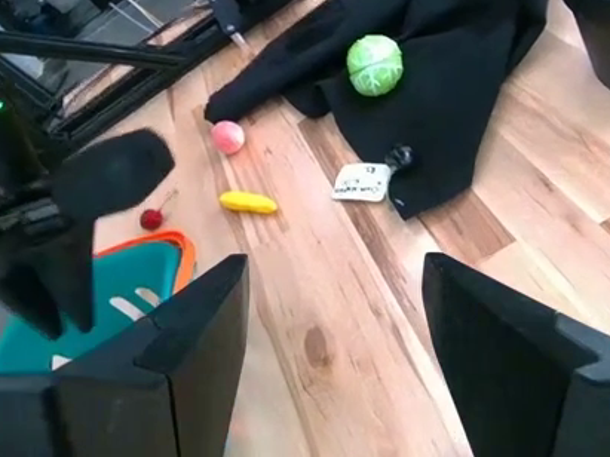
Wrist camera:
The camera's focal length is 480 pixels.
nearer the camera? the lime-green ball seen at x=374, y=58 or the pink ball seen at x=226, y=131 the lime-green ball
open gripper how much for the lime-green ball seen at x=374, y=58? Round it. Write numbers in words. five centimetres
